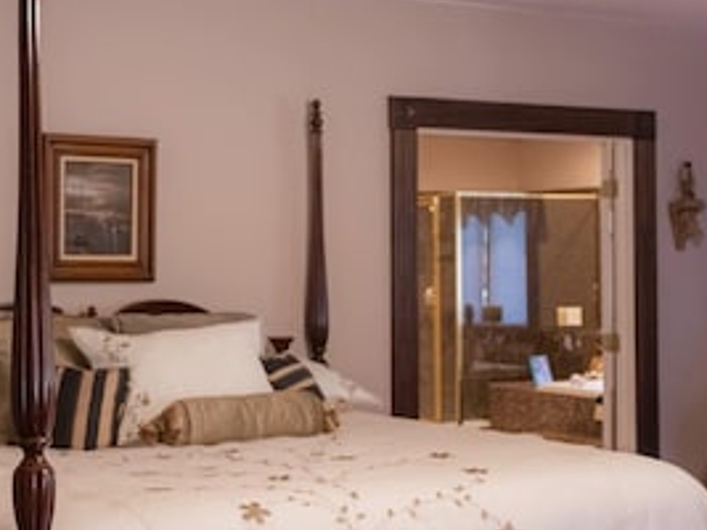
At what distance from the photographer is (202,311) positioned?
4619 mm

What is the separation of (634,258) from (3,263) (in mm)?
2688

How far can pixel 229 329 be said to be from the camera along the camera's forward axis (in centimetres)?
412

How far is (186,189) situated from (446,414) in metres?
3.56

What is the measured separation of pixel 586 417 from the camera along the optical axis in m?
6.90

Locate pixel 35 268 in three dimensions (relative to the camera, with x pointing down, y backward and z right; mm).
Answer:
(7, -2422, -575)

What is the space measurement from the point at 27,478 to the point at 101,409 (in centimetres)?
134

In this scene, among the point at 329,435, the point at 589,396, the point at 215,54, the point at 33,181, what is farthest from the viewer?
the point at 589,396

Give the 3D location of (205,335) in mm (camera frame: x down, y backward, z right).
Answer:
(210, -4041, -445)

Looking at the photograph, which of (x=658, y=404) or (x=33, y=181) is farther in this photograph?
(x=658, y=404)

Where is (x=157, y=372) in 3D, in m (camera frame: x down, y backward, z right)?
(0.31, -3.86, -0.56)

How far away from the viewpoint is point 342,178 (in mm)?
4988

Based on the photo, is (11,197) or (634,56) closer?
(11,197)

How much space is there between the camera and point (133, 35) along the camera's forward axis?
4531mm

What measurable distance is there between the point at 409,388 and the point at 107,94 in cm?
159

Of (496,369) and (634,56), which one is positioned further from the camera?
(496,369)

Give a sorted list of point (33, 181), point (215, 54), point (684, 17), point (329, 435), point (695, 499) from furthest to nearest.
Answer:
point (684, 17) > point (215, 54) > point (329, 435) > point (695, 499) > point (33, 181)

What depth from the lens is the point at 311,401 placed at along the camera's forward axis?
12.9 ft

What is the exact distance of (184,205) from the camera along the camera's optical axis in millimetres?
4642

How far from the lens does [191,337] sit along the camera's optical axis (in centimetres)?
400

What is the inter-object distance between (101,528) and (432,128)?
2989 millimetres

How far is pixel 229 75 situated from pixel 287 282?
76 centimetres

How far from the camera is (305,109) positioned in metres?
4.90
